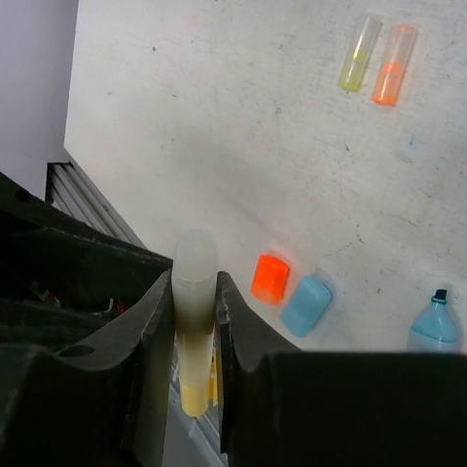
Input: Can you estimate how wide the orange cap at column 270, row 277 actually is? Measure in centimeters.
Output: The orange cap at column 270, row 277 has a width of 2.5 centimeters.
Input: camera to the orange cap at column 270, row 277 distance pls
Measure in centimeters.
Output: Along the camera's viewing axis, the orange cap at column 270, row 277 is 28.2 centimeters out.
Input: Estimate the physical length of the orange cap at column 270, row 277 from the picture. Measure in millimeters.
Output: The overall length of the orange cap at column 270, row 277 works out to 35 millimeters.
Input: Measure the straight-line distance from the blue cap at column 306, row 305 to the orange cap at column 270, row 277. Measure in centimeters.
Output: Measured point to point, the blue cap at column 306, row 305 and the orange cap at column 270, row 277 are 4.0 centimeters apart.
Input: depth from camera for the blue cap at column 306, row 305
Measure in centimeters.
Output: Seen from the camera, the blue cap at column 306, row 305 lies at a depth of 25.1 centimeters.
